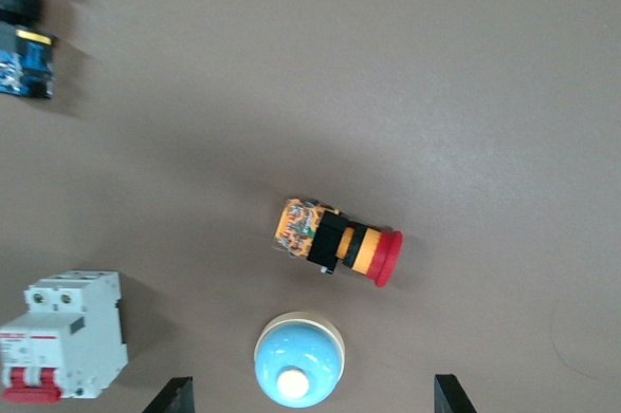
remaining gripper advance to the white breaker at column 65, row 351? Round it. approx. 0.07 m
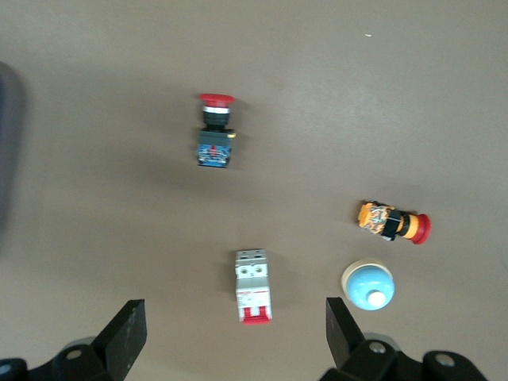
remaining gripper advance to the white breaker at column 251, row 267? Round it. approx. 0.19 m
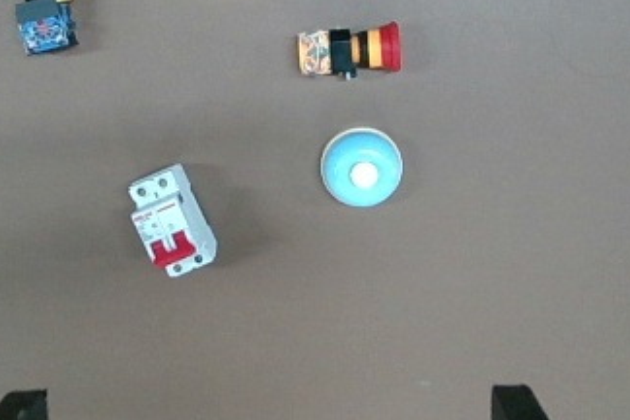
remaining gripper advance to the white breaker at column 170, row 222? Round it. approx. 0.38 m
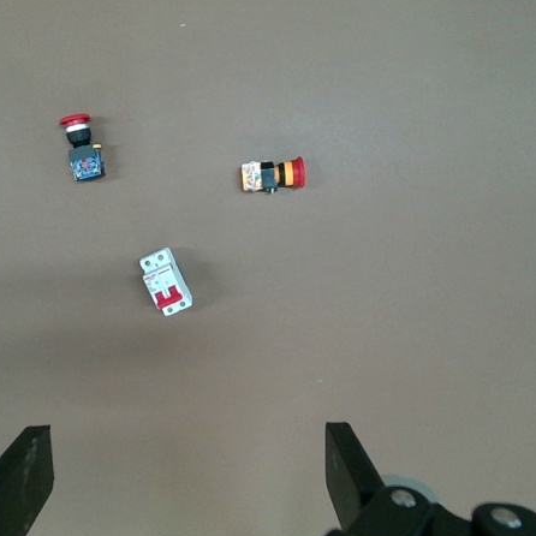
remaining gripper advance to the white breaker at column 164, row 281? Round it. approx. 0.39 m
